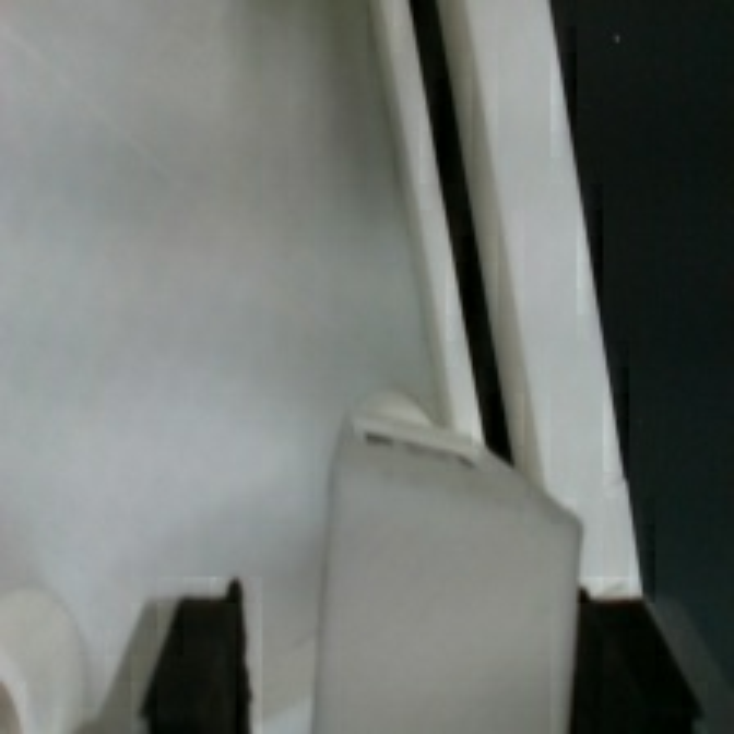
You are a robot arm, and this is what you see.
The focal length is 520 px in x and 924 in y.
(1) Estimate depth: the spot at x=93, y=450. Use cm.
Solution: From the lens, the spot at x=93, y=450 is about 15.6 centimeters away.
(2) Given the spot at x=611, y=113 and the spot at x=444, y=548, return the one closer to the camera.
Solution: The nearer to the camera, of the spot at x=611, y=113 and the spot at x=444, y=548, is the spot at x=444, y=548.
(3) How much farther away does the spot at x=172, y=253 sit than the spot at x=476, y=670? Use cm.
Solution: The camera's distance to the spot at x=172, y=253 is greater than its distance to the spot at x=476, y=670 by 9.0 centimeters.
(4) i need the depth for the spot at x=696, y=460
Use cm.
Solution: From where the picture was taken, the spot at x=696, y=460 is about 16.4 centimeters away.
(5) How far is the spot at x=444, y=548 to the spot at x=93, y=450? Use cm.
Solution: The distance from the spot at x=444, y=548 to the spot at x=93, y=450 is 13.0 centimeters.
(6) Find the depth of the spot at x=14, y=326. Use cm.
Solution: The distance between the lens and the spot at x=14, y=326 is 15.4 centimeters.
